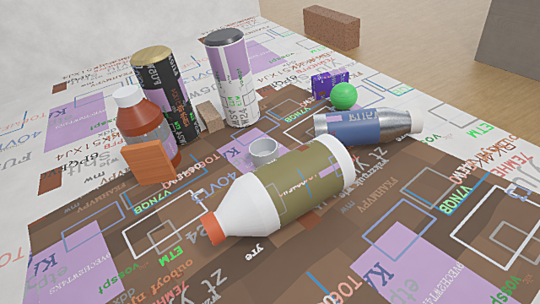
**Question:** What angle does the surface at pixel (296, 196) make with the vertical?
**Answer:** 28 degrees

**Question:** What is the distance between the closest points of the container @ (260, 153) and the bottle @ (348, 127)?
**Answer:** 4.7 cm

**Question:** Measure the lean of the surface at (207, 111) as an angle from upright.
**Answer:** 90 degrees

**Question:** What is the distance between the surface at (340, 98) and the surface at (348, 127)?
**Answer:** 8.2 cm

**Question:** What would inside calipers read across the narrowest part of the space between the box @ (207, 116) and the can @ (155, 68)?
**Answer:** 0.9 cm

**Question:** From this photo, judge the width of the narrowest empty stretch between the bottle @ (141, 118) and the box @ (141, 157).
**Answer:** 0.4 cm

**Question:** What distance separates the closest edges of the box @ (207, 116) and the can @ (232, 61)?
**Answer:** 0.6 cm

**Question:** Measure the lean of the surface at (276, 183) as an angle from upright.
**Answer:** 64 degrees

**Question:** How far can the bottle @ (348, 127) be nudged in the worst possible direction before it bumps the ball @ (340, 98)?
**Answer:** 4.0 cm

